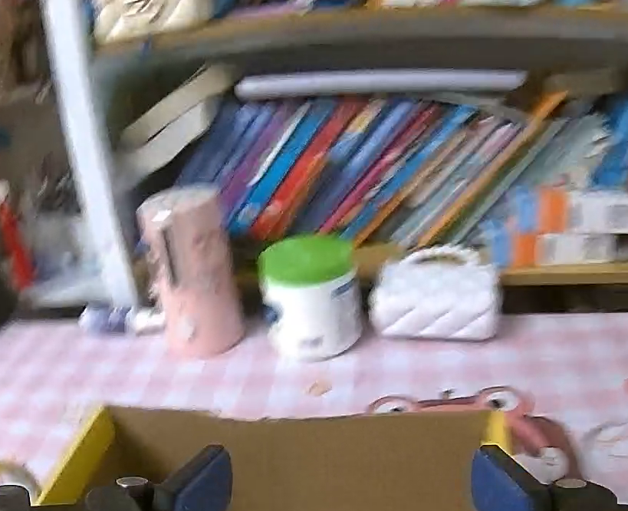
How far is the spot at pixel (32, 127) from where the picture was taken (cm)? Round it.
around 93 cm

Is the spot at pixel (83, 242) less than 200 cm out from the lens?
yes

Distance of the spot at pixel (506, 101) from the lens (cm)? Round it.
around 61 cm

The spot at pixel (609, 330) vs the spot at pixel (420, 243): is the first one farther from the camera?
no

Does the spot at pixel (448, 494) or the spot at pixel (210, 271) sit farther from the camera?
the spot at pixel (210, 271)

